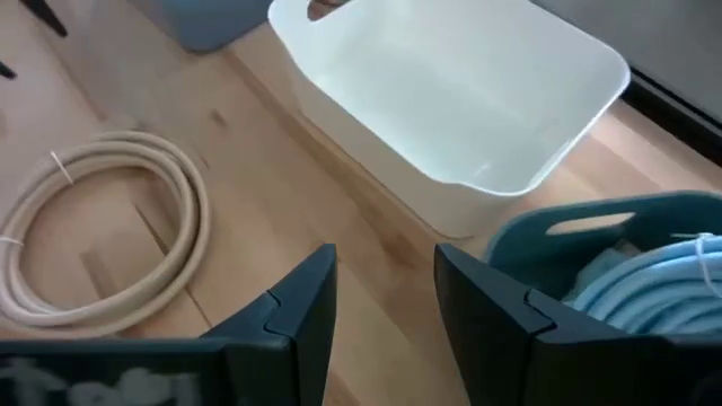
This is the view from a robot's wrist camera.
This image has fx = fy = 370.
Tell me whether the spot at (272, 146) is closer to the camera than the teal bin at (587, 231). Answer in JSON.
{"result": false}
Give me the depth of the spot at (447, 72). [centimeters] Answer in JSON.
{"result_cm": 31.3}
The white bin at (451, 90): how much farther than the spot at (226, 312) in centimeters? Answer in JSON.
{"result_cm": 8.3}
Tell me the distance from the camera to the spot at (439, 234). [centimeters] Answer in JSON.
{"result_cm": 25.0}
